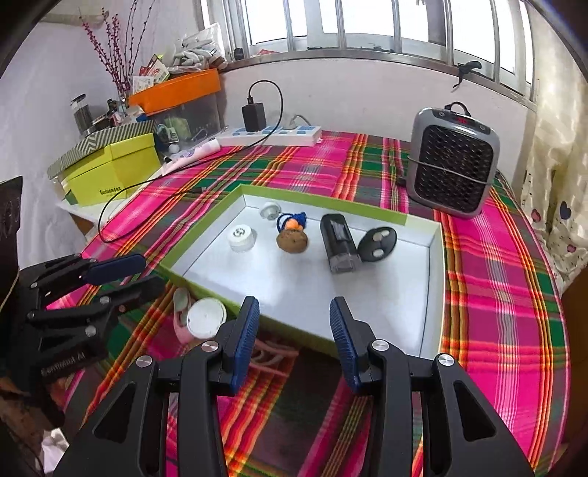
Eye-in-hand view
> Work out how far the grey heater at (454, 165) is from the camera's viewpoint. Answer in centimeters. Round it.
Depth: 20 centimeters.
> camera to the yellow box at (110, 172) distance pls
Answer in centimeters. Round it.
It's about 35 centimeters away.
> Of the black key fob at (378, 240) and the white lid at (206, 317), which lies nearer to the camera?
The white lid, by the look of it.
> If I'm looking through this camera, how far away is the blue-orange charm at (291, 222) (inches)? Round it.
About 9 inches from the camera.
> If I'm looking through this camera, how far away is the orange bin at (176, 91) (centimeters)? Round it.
It's about 42 centimeters away.
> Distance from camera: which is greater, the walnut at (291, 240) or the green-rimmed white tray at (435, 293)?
The walnut is further away.
